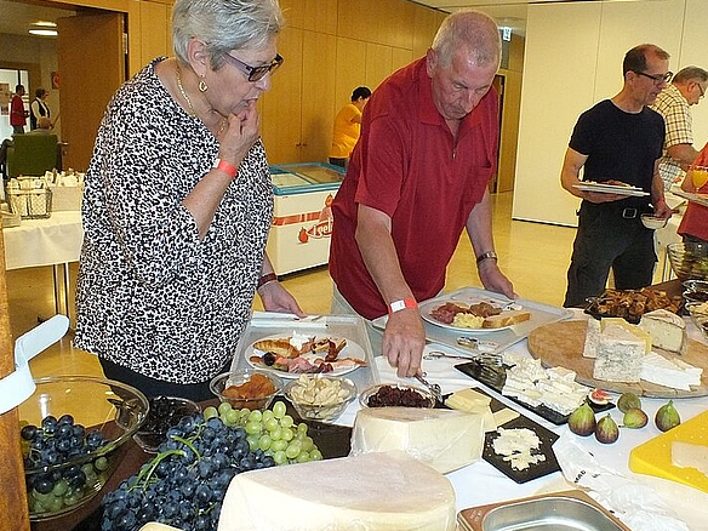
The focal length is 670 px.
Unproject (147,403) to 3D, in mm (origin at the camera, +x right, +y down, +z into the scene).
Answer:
(-336, 223, 1087)

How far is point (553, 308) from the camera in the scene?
212 cm

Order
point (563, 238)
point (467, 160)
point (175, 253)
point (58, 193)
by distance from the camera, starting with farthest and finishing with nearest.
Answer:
point (563, 238)
point (58, 193)
point (467, 160)
point (175, 253)

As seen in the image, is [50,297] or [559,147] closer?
[50,297]

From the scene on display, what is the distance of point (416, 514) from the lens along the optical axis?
63cm

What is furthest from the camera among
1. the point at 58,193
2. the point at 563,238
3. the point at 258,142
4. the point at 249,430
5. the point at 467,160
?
the point at 563,238

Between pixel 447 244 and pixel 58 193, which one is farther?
pixel 58 193

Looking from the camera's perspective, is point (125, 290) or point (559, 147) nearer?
point (125, 290)

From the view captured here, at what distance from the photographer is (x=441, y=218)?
2323mm

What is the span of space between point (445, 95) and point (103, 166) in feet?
3.57

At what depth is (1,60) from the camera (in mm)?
14249

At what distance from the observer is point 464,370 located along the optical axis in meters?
1.61

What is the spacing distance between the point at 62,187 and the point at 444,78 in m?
2.81

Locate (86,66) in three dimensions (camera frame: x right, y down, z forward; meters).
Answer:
(-2.54, -1.89, 6.37)

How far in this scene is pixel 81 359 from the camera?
3990 mm

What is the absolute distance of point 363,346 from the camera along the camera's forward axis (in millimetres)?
1717

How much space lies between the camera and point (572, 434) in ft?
4.35

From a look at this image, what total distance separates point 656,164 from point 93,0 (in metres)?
4.69

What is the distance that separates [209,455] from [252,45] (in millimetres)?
989

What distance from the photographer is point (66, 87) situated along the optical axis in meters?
6.61

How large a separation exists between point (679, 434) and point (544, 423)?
25 centimetres

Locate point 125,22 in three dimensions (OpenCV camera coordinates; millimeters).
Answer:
(-2065, -2196, 6069)

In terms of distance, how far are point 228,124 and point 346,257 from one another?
906 mm
